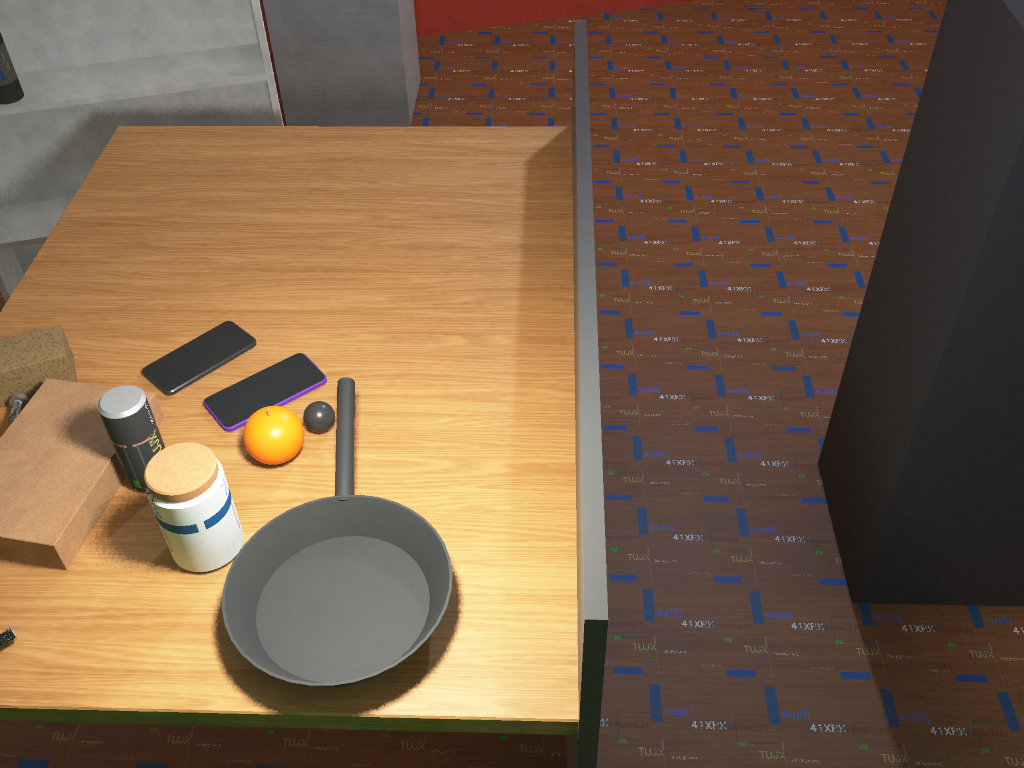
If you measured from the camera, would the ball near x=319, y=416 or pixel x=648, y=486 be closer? the ball near x=319, y=416
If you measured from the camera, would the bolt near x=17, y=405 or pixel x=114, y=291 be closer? the bolt near x=17, y=405
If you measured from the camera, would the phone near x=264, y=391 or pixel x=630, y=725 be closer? the phone near x=264, y=391
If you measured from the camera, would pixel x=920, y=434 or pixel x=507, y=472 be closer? pixel x=507, y=472
